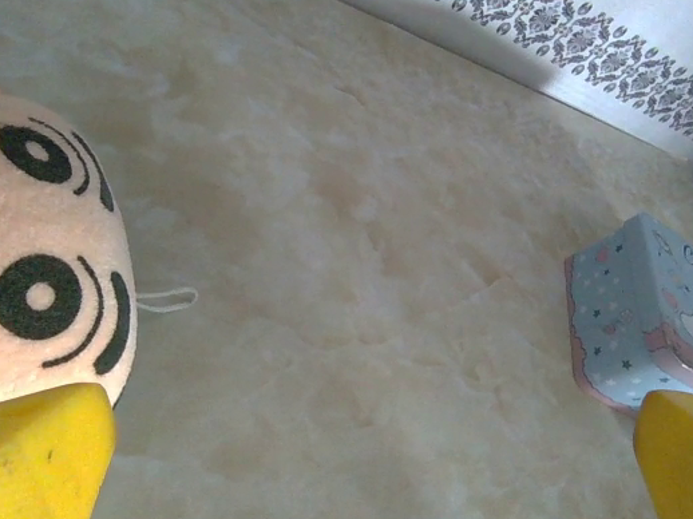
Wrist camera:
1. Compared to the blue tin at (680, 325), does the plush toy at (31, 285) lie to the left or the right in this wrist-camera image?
left
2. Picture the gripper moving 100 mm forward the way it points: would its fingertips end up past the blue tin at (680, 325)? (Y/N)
N
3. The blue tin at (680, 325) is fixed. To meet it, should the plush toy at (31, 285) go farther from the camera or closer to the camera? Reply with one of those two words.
farther
